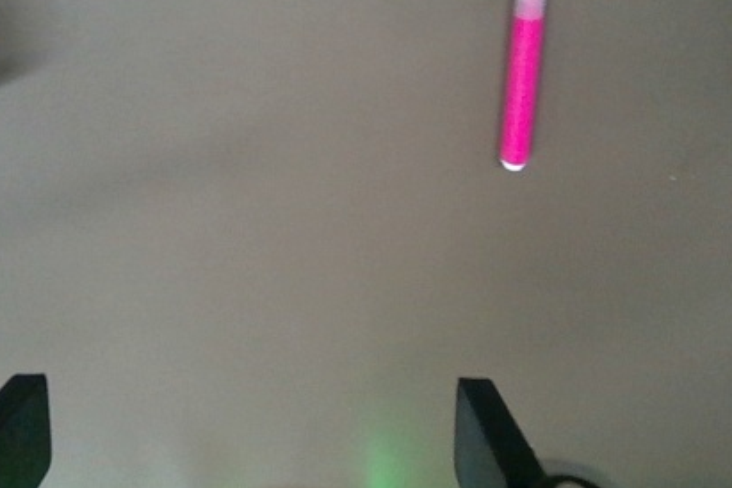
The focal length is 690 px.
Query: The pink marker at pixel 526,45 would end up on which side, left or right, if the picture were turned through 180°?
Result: Left.
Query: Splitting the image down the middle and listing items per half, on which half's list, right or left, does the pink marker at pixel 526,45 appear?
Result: Right.
